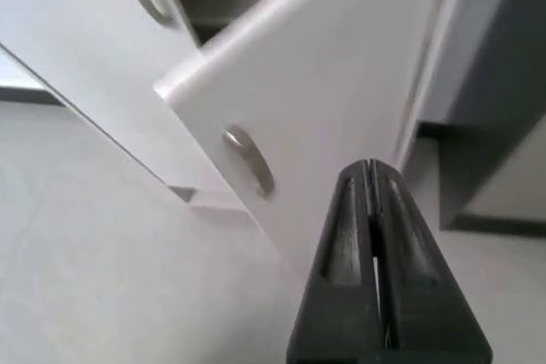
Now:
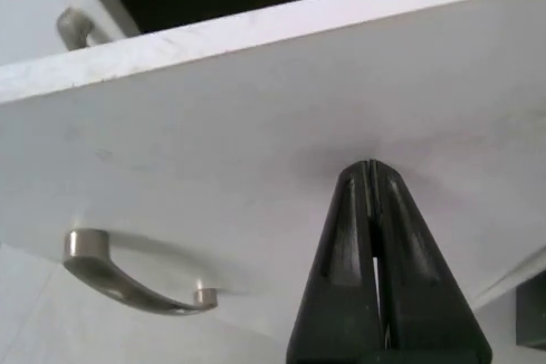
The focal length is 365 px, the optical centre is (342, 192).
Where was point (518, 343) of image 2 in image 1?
[441, 227]
